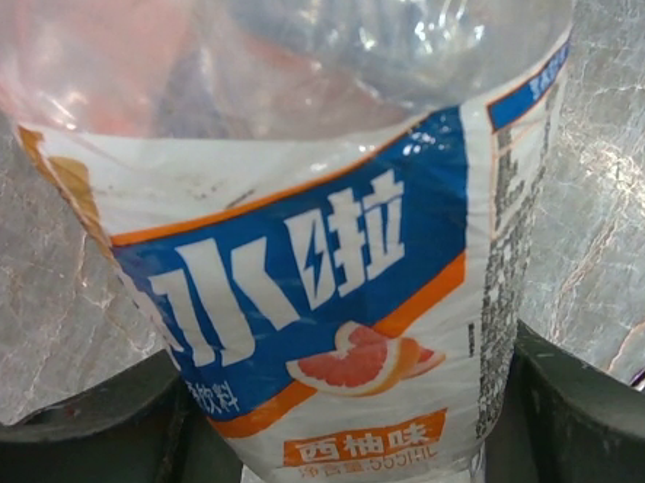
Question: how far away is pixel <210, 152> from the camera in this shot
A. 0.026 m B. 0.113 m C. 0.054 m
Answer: C

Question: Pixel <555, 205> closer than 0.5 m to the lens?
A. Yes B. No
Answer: A

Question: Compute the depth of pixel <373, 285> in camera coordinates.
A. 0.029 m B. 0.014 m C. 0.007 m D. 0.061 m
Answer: D

